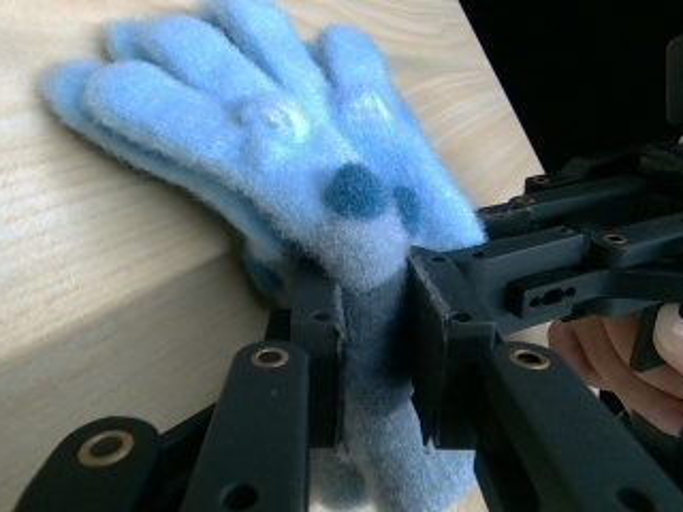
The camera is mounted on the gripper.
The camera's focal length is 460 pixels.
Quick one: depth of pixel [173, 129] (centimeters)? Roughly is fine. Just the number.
8
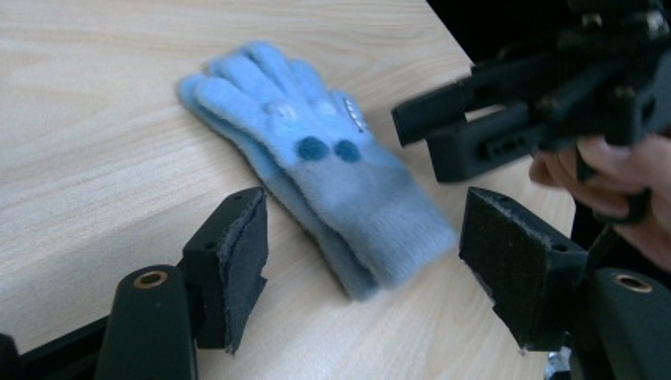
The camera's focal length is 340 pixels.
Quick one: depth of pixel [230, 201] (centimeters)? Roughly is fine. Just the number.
9
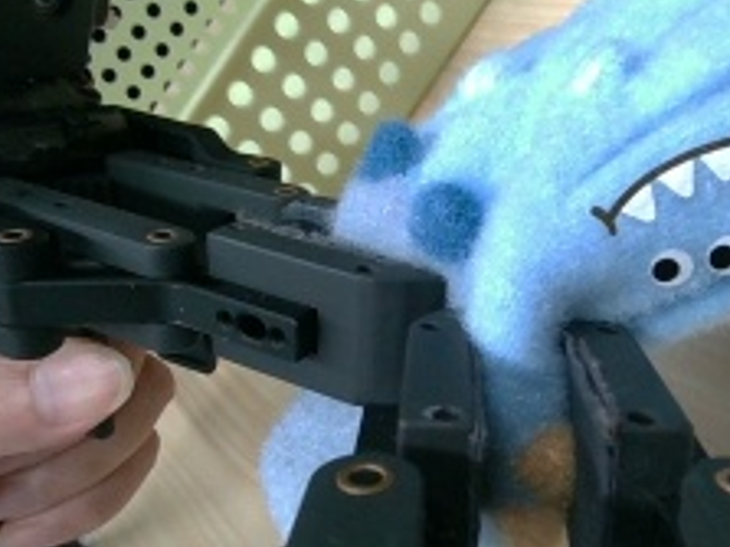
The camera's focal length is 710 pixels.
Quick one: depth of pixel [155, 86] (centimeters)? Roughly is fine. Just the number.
45
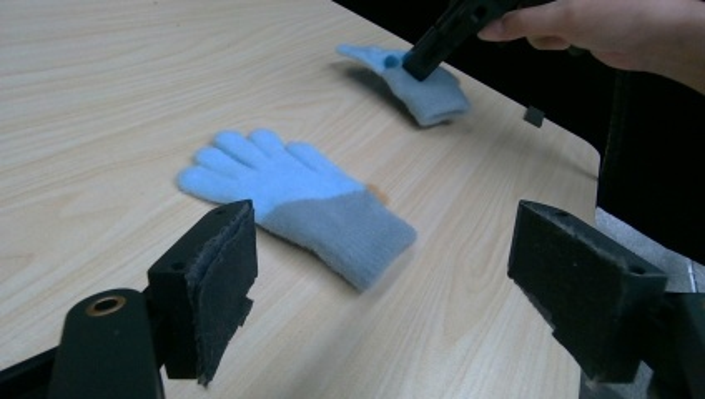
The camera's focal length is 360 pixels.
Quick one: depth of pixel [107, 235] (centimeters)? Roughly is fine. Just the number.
17
